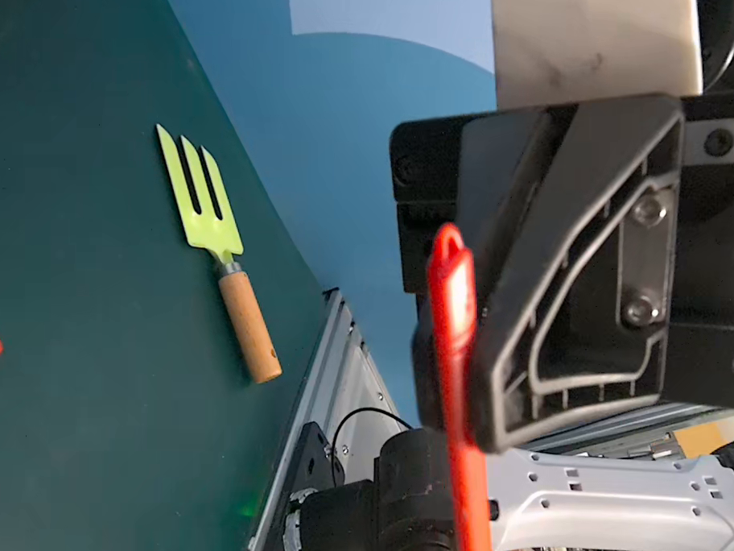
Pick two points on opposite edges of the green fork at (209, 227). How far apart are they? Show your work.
True size ≈ 18.2 cm
Opposite edges: (182, 136), (257, 382)
Size in the image = sqrt((257 - 182)^2 + (382 - 136)^2) = 257 px
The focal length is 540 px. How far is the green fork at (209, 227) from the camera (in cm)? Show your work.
Depth = focal length * true size / size in the image = 540 * 18.2 / 257 = 38.2 cm
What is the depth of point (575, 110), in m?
0.114
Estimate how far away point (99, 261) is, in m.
0.298
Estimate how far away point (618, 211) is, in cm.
9.7
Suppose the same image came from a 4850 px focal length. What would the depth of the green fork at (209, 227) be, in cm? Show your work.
Depth = focal length * true size / size in the image = 4850 * 18.2 / 257 = 343.5 cm
